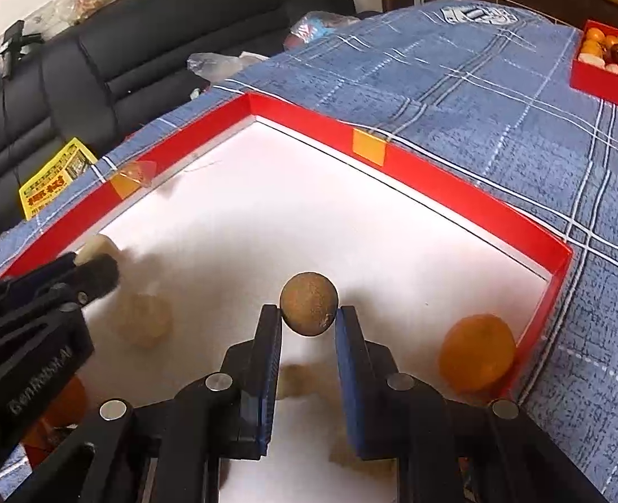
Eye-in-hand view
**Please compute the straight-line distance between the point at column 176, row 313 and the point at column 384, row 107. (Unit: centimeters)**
approximately 21.9 cm

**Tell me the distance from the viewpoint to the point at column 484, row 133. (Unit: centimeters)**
approximately 22.0 cm

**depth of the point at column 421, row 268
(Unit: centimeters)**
approximately 16.7 cm

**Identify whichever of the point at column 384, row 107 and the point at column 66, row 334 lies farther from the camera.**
the point at column 384, row 107

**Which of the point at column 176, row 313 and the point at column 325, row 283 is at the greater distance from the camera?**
the point at column 176, row 313

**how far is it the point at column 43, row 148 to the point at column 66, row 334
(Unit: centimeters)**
approximately 104.9 cm

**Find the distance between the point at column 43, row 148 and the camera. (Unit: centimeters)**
approximately 78.2 cm

